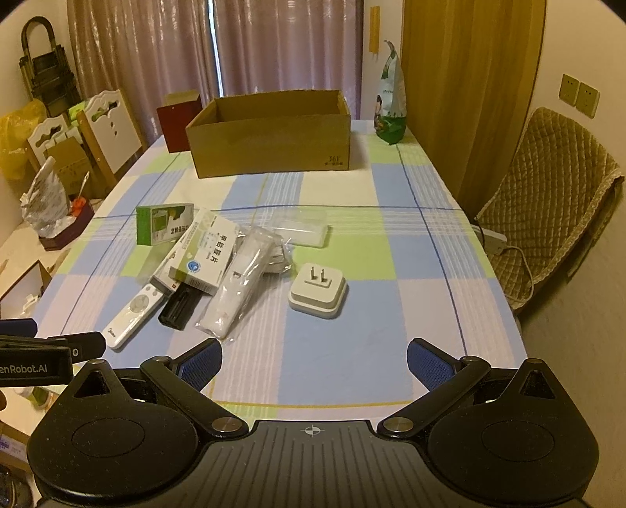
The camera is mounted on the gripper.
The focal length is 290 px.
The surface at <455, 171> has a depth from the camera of 0.94 metres.
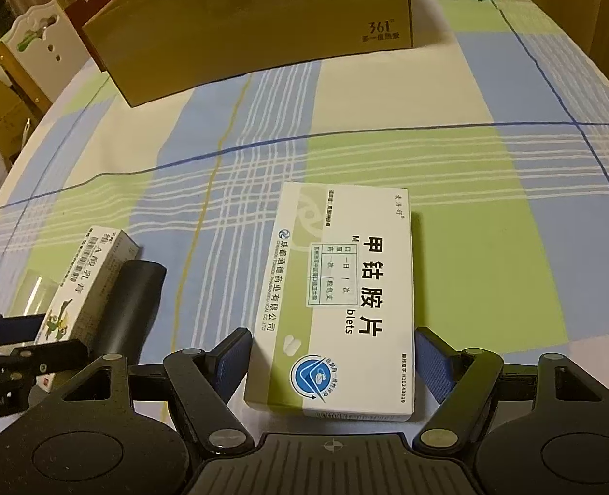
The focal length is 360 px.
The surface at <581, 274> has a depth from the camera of 0.16 metres.
